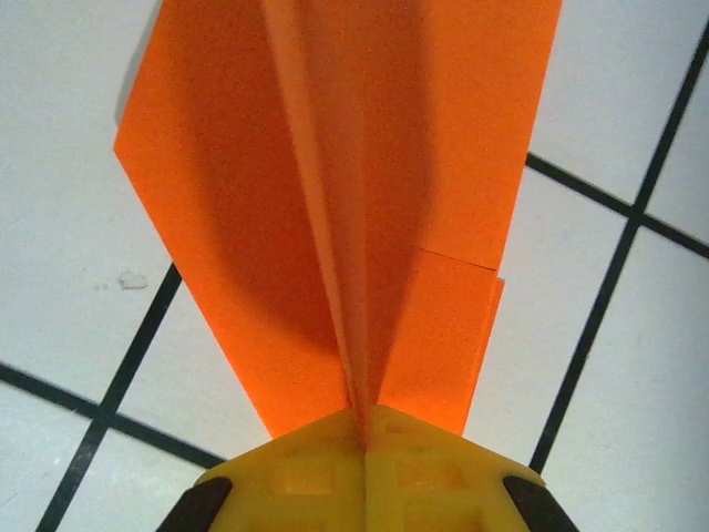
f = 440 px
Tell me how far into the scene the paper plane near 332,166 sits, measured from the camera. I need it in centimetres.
10.4 centimetres.
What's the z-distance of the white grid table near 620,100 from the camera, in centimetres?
11.7 centimetres.
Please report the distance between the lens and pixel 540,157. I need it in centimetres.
11.4 centimetres.
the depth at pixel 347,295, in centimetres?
10.4 centimetres.
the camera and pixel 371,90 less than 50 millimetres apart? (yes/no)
No.
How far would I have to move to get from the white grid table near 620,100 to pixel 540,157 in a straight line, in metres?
0.029 metres.
